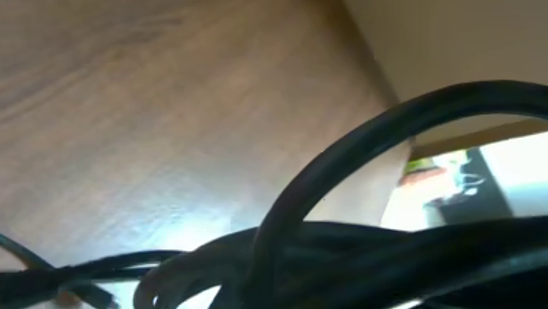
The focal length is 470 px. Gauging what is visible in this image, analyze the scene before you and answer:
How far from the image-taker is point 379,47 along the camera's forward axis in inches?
31.75

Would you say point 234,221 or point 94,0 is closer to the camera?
point 94,0

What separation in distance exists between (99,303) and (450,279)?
323mm

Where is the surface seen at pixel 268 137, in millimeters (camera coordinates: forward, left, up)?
(548, 6, 21)

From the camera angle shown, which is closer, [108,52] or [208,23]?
[108,52]

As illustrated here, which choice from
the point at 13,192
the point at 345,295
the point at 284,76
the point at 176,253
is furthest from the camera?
the point at 284,76

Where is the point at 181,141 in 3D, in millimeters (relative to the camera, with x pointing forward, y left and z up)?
(450, 88, 13)

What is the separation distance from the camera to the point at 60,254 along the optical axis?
341 millimetres

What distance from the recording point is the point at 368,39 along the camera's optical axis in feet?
2.644

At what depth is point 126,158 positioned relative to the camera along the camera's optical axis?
402 millimetres

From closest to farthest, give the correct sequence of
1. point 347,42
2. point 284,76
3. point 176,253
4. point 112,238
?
point 112,238 → point 176,253 → point 284,76 → point 347,42

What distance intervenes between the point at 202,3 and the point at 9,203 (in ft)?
0.989

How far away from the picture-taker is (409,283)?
0.279 ft

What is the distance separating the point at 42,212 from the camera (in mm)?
340

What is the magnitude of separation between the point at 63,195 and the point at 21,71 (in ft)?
0.324

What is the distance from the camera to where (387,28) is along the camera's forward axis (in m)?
0.781

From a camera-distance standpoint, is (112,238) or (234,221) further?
(234,221)

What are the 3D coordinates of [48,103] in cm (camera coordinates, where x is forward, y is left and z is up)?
(36.3, 17.4, 3.9)

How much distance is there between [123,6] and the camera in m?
0.442

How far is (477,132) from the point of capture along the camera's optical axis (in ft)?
2.661

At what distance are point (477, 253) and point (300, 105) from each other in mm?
536

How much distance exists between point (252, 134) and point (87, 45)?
200mm

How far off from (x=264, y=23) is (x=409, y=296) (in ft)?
1.817
